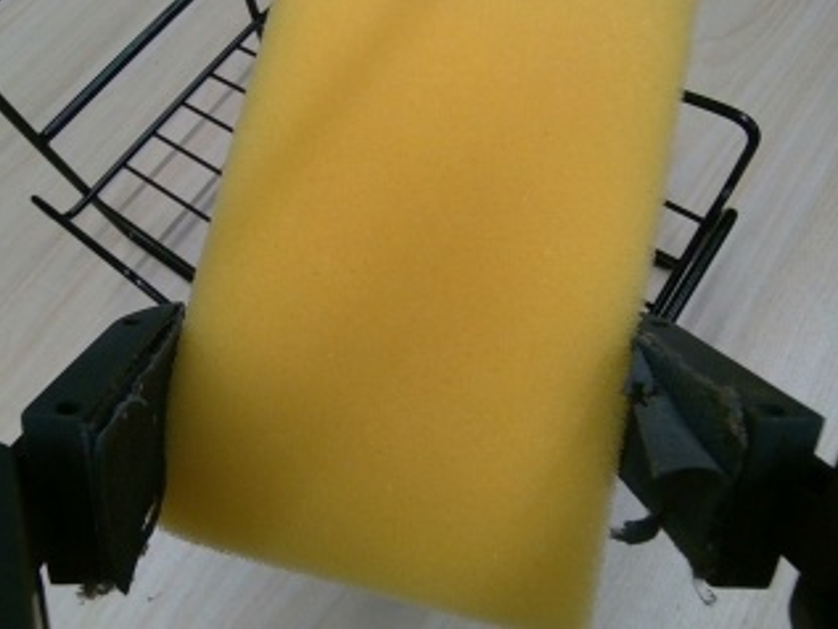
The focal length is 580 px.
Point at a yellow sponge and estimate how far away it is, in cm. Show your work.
Pixel: (395, 418)
Opposite edges: (210, 242), (635, 316)
Apparent size = √((635 − 210)² + (316 − 242)²) = 431 px
Real size ≈ 6.5 cm
Distance from the camera = focal length × real size / apparent size = 580 × 6.5 / 431 = 8.7 cm
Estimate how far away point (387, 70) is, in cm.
8.6
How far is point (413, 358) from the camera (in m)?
0.08
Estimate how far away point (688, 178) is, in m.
0.22
